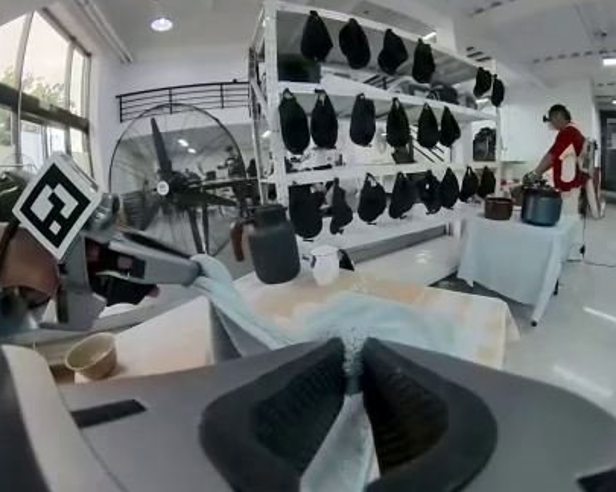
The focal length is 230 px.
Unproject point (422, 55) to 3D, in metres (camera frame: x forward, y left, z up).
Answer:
(0.974, -0.629, 1.138)

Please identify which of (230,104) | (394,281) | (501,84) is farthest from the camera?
(230,104)

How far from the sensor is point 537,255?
91.2 centimetres

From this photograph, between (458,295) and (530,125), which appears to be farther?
(530,125)

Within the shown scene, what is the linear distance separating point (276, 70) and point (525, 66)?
4.586 m

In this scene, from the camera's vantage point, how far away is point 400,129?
1074 mm

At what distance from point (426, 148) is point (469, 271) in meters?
0.961

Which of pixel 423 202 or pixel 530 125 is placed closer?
pixel 423 202

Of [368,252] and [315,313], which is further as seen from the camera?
[368,252]

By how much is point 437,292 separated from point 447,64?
1.873 m

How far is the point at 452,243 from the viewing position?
2.107 metres

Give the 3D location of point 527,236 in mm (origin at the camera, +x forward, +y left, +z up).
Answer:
(963, -1264, 31)

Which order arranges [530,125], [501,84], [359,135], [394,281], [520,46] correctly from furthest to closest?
[530,125] → [520,46] → [501,84] → [359,135] → [394,281]

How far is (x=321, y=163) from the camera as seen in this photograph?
44.94 inches

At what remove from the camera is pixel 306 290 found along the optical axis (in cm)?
60.9

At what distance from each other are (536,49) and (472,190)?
3.311 meters

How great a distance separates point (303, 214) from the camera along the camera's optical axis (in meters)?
1.037

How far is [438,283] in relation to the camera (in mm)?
1713

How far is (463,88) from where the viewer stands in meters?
1.449

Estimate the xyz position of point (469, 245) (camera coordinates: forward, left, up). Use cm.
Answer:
(137.6, -113.7, -1.3)

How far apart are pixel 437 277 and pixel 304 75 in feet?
5.460

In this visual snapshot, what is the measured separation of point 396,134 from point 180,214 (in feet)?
4.002

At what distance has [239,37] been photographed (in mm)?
4581
